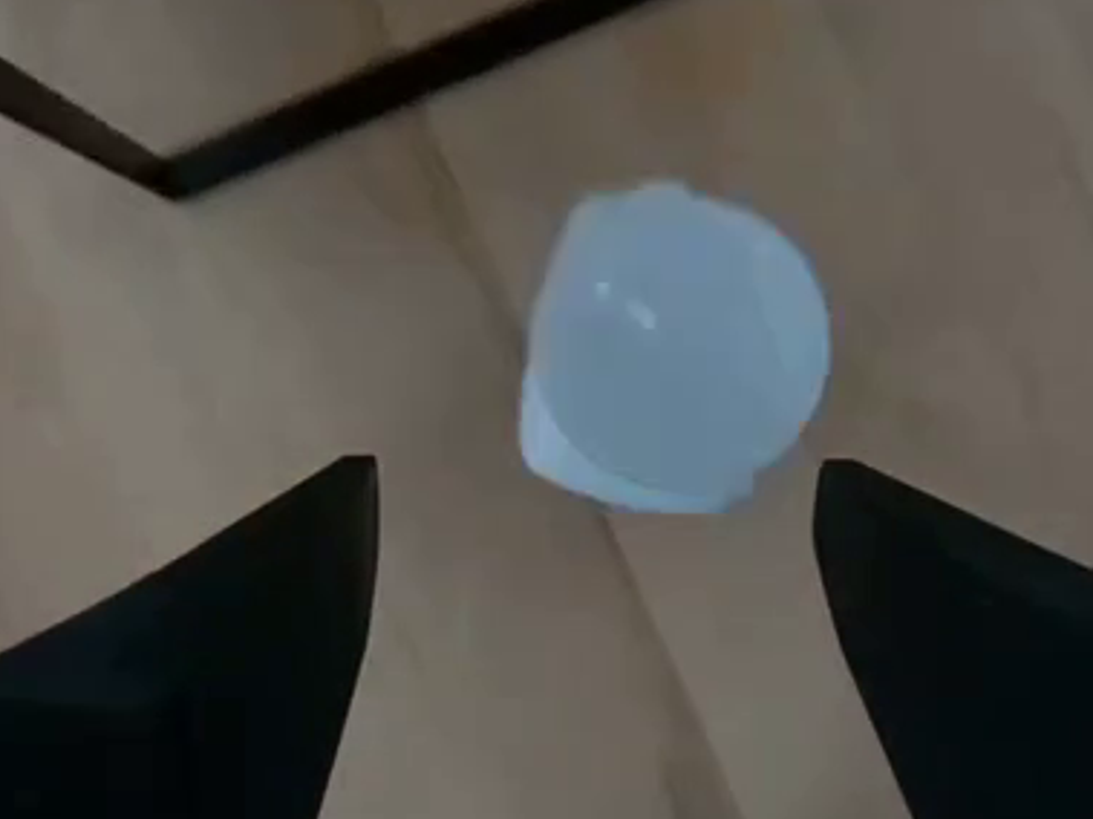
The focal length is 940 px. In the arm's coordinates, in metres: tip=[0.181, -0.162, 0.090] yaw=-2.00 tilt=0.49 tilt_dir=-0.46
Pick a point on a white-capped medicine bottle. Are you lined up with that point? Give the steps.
White-capped medicine bottle: at (673, 347)
Spot straight below the gripper: (600, 507)
Gap right in the picture ≈ 0.009 m
Gap up in the picture ≈ 0.021 m
Picture right, in the arm's axes = (cos(yaw), sin(yaw)) = (cos(-2.00), sin(-2.00)) = (-0.416, -0.909)
Picture up, in the arm's axes = (-sin(yaw), cos(yaw)) = (0.909, -0.416)
Move = gap right · picture right + gap up · picture up = 0.009 · (-0.416, -0.909) + 0.021 · (0.909, -0.416) = (0.015, -0.017) m
Goal = tip + move = (0.181, -0.162) + (0.015, -0.017) = (0.196, -0.179) m
Distance to move = √(0.015² + (-0.017)²) = 0.023 m
Lined up (within 0.02 m)? 0.023 ≥ 0.02, so no
